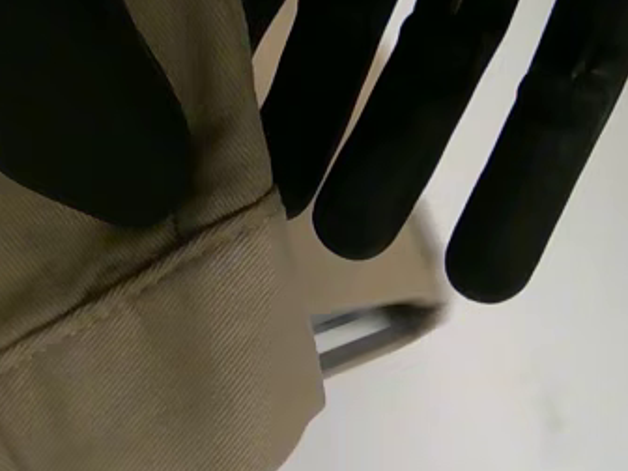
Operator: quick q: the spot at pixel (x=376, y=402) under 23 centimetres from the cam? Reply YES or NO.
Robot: NO
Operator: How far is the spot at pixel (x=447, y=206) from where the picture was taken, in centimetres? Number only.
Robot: 36.9
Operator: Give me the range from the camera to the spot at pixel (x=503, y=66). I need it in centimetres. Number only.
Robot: 46.1
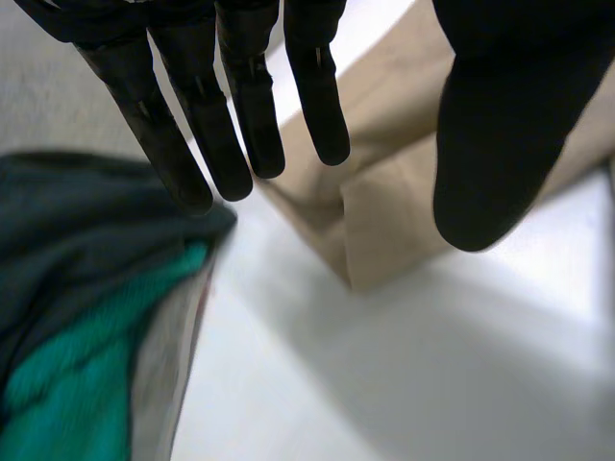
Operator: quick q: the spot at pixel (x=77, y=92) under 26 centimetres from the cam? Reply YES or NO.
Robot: NO
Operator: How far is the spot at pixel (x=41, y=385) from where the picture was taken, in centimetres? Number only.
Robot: 20.0
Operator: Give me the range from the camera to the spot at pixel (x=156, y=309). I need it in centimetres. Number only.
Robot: 26.5
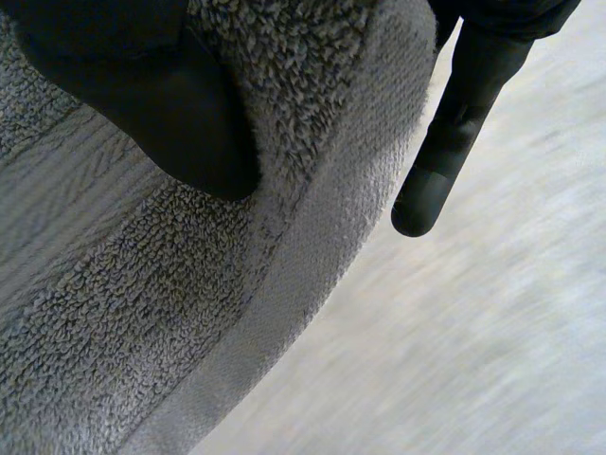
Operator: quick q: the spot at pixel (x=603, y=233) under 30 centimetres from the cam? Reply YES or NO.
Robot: NO
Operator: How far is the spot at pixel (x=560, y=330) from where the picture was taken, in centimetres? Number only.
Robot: 61.7
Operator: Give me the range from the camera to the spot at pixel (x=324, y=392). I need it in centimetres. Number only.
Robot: 56.4
